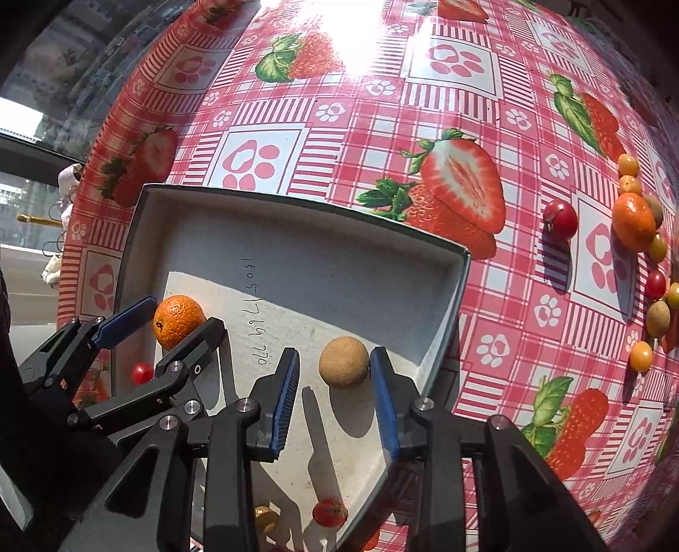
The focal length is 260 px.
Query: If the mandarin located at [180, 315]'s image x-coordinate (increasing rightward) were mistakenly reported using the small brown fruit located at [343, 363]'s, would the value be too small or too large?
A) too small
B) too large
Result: B
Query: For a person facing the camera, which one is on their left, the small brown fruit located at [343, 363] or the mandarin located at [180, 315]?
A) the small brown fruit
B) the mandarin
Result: A
